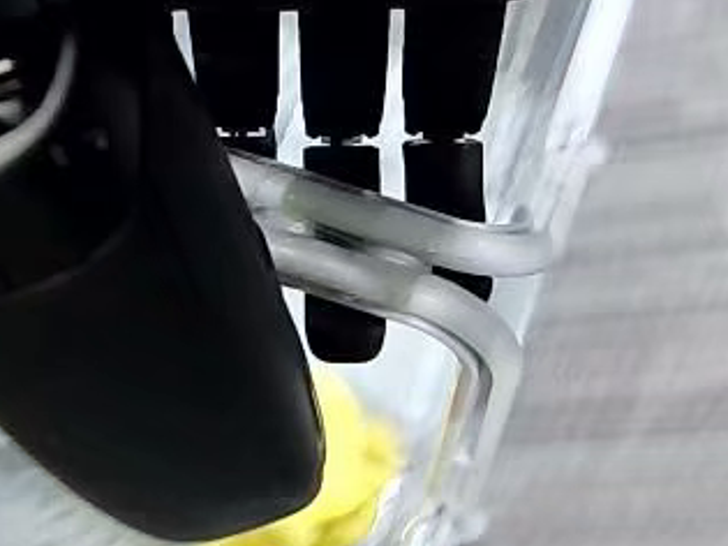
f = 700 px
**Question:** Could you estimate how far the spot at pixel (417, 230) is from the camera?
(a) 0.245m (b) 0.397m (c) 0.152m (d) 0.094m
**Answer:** d

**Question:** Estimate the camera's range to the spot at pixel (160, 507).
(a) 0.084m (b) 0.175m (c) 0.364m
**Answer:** a

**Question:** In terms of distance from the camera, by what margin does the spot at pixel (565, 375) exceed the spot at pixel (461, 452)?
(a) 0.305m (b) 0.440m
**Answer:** b

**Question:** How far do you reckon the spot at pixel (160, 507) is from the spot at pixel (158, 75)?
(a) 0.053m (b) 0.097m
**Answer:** a

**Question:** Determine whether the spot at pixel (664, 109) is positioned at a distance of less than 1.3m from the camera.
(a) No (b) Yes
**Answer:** b

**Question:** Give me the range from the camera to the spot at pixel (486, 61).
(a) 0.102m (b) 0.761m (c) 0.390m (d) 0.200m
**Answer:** a

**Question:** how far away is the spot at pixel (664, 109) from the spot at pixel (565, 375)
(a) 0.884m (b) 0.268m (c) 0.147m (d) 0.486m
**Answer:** b

